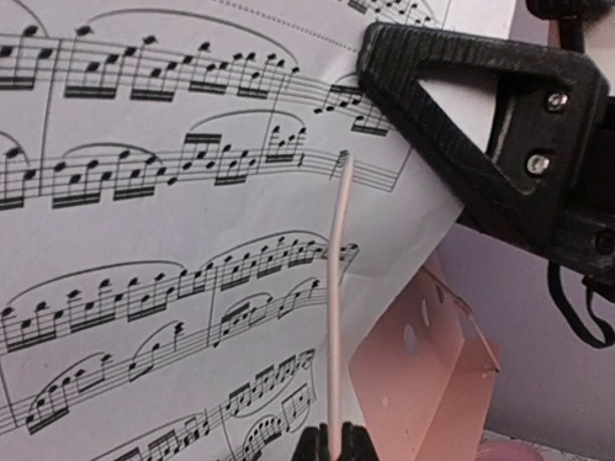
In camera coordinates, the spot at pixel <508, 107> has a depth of 12 cm.
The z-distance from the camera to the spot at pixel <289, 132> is 9 cm.
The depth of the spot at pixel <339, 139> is 10 cm.
